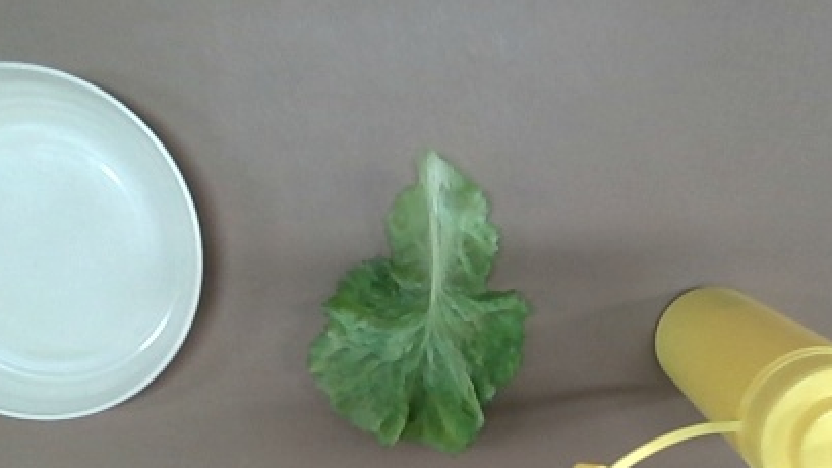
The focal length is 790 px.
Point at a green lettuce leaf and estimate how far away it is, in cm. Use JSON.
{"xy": [420, 346], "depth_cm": 44.9}
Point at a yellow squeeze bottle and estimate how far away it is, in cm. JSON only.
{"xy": [814, 418], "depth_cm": 29.6}
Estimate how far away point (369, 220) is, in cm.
45.2
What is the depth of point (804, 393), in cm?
30.0
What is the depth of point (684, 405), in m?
0.472
